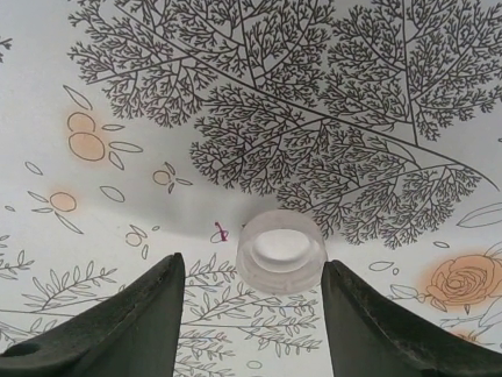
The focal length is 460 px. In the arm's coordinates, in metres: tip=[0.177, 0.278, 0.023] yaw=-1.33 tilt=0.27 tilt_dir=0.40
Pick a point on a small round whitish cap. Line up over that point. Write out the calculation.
Small round whitish cap: pixel (282, 256)
Where the gripper would land: (254, 241)
Error right in the image ~ 0.011 m
Error up in the image ~ -0.007 m
Image right, in the arm's axes = (cos(yaw), sin(yaw)) = (cos(-1.33), sin(-1.33)) = (0.238, -0.971)
Image up, in the arm's axes = (-sin(yaw), cos(yaw)) = (0.971, 0.238)
Move = error right * image right + error up * image up = 0.011 * (0.238, -0.971) + (-0.007) * (0.971, 0.238) = (-0.004, -0.012) m
Target = tip + move = (0.177, 0.278) + (-0.004, -0.012) = (0.173, 0.266) m
Length of the move = sqrt((-0.004)**2 + (-0.012)**2) = 0.013 m
Lined up to begin with (within 0.02 m)? 0.013 < 0.02, so yes
